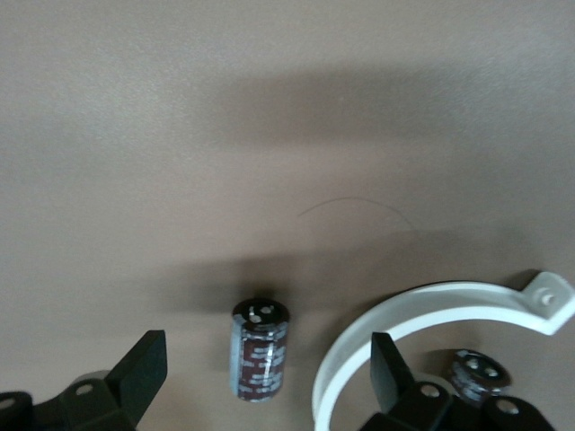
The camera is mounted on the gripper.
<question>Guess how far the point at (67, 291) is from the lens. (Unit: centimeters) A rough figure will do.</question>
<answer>19 centimeters</answer>
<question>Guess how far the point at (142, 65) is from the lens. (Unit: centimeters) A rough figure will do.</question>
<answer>16 centimeters</answer>
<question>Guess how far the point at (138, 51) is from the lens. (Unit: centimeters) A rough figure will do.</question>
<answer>15 centimeters</answer>
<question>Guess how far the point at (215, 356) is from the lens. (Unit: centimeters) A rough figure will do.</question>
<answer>21 centimeters</answer>
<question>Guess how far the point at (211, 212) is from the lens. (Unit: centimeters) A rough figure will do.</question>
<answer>18 centimeters</answer>
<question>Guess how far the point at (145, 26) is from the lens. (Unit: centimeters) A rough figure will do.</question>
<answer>15 centimeters</answer>
